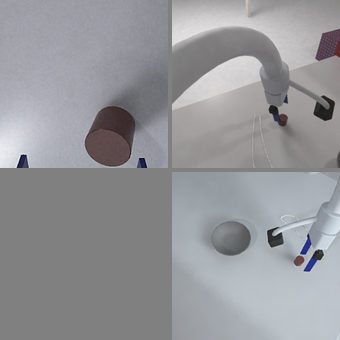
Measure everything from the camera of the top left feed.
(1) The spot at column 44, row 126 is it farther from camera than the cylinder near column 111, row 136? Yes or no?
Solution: yes
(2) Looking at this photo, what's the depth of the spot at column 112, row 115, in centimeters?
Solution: 14.5
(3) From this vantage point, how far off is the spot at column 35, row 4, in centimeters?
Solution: 14.2
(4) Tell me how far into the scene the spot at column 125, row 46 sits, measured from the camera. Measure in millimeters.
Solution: 135
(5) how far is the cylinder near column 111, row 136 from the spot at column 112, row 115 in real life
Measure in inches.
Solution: 0.7
